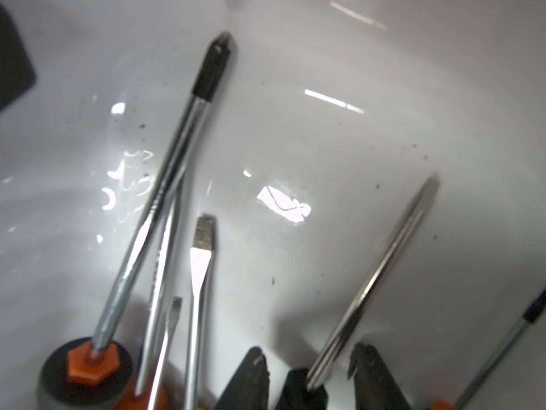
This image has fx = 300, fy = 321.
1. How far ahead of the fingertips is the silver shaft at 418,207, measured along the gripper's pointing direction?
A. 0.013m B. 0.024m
A
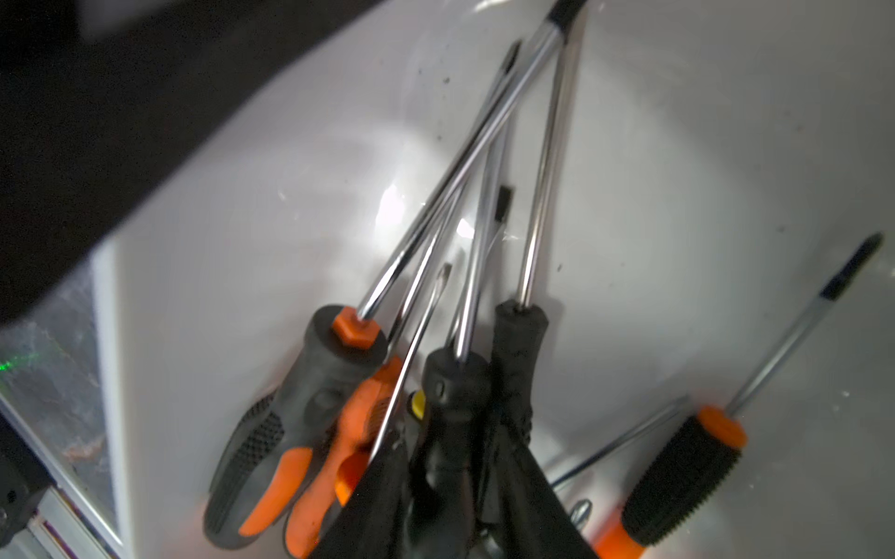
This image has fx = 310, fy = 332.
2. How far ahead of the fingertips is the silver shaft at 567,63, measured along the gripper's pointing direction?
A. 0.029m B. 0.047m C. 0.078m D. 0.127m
A
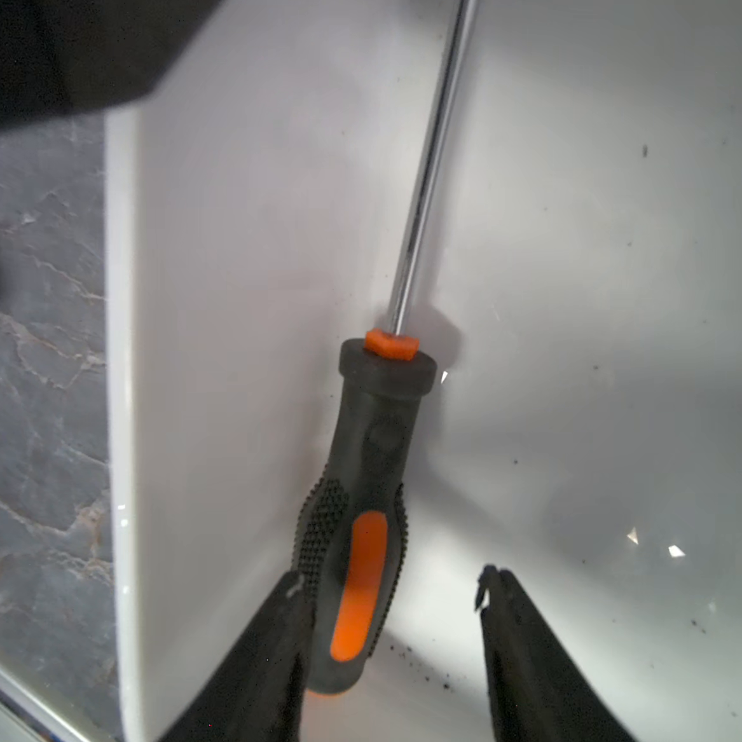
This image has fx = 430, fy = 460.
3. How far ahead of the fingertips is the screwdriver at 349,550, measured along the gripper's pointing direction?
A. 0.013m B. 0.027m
A
